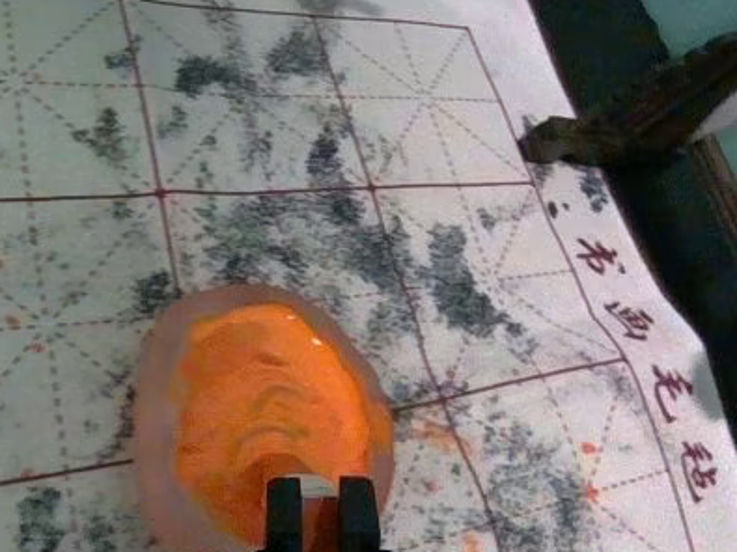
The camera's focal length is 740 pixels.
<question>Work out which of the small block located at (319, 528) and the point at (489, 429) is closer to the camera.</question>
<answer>the small block located at (319, 528)</answer>
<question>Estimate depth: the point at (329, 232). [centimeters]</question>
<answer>about 31.3 cm</answer>
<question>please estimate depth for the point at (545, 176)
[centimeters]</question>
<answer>about 39.1 cm</answer>
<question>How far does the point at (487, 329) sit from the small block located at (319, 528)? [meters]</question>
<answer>about 0.193 m</answer>
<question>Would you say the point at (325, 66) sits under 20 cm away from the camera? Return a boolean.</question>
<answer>false</answer>
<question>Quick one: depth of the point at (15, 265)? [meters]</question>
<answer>about 0.243 m</answer>
